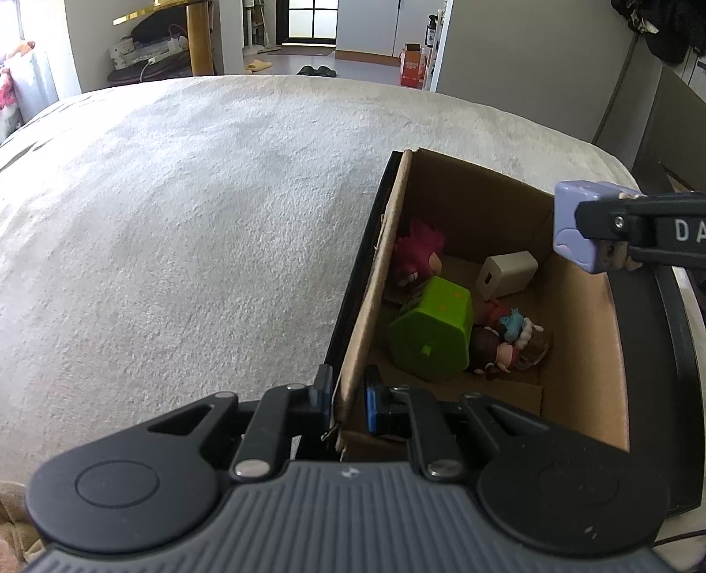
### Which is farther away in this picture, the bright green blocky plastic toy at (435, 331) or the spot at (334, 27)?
The spot at (334, 27).

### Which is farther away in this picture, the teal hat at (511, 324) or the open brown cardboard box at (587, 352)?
The teal hat.

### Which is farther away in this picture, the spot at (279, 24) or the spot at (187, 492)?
The spot at (279, 24).

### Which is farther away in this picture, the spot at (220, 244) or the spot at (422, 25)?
The spot at (422, 25).

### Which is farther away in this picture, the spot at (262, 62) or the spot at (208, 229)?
The spot at (262, 62).

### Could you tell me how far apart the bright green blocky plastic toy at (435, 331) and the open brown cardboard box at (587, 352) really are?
4.0 inches.

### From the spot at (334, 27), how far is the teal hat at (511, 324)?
122.1 inches.

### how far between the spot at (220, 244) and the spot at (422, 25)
98.0 inches.

